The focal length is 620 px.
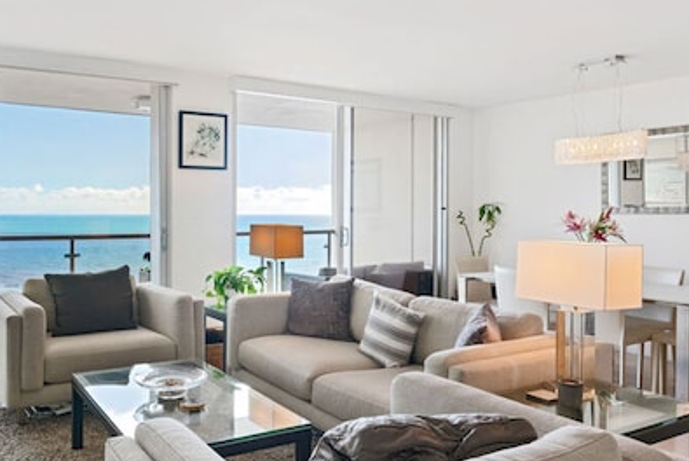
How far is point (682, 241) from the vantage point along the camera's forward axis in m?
5.53

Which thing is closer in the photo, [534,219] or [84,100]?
[84,100]

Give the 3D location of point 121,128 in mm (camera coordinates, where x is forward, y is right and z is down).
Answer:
(4999, -1865, -853)

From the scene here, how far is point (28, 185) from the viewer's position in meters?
4.53

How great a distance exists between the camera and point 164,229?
15.9 feet

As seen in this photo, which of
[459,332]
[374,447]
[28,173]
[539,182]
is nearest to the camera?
[374,447]

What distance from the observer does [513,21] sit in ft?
12.6

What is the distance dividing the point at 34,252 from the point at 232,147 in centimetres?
182

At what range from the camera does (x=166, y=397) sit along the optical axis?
8.52ft

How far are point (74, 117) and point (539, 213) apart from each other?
4545 millimetres

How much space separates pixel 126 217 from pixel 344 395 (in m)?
2.94

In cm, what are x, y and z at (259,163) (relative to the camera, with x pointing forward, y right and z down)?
(578, -81, -63)

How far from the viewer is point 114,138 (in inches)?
198

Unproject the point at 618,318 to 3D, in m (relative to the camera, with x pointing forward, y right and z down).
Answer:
(4.22, 1.72, 0.56)

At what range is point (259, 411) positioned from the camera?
2595 millimetres

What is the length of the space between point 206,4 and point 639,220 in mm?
4285

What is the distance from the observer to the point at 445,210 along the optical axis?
6.90 m

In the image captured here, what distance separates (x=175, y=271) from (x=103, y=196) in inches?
35.4

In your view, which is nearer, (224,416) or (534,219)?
(224,416)

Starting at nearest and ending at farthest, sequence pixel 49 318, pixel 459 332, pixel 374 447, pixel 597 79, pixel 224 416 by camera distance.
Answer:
pixel 374 447 → pixel 224 416 → pixel 459 332 → pixel 49 318 → pixel 597 79

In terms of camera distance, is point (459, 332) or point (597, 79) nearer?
point (459, 332)

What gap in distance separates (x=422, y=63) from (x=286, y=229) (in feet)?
5.45

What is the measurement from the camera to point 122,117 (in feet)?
16.4
